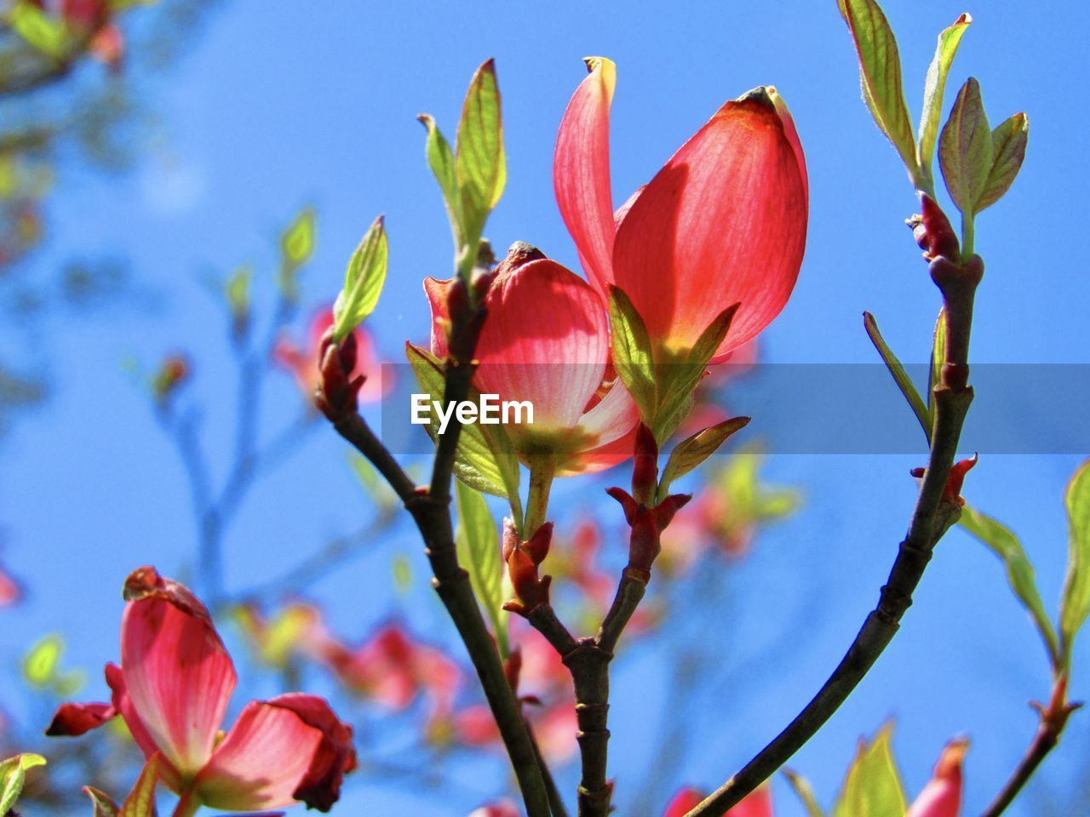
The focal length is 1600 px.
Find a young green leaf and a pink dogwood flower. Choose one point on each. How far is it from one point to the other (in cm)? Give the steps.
Young green leaf: pixel (479, 151), depth ≈ 19.5 cm
Pink dogwood flower: pixel (690, 216), depth ≈ 22.3 cm
Offset across the image ≈ 2.9 cm
Depth offset = 22.3 − 19.5 = 2.8 cm
Straight-line distance = √(offset across the image² + depth offset²) = √(2.9² + 2.8²) = 4.0 cm
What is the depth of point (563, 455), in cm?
23.8
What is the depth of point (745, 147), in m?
0.222
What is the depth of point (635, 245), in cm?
22.3
